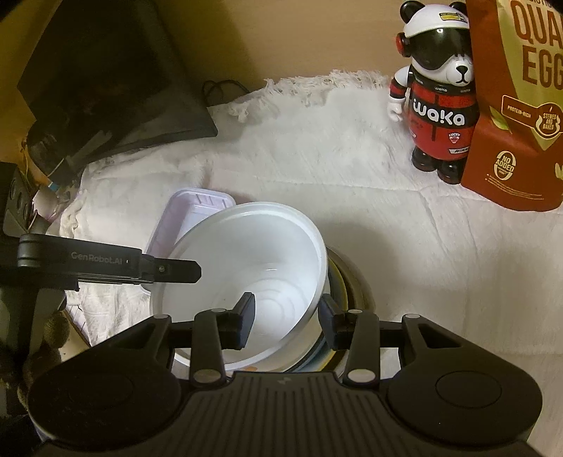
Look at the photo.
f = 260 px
The point at (225, 203) is at a depth of 39.0cm.
A string stretched from the point at (173, 203) to the point at (407, 266) would measure 34.9cm.
From the viewpoint of this photo, the point at (142, 264) is 15.9cm away.
Going straight from the point at (182, 50) to the point at (225, 203) covers 34.3cm.
The point at (445, 268) lies at a distance from the point at (408, 140) of about 21.0cm.
The point at (408, 140) and the point at (445, 268) differ in depth, and the closer of them is the point at (445, 268).
Measured from the camera, the point at (173, 203) is 38.8cm away.
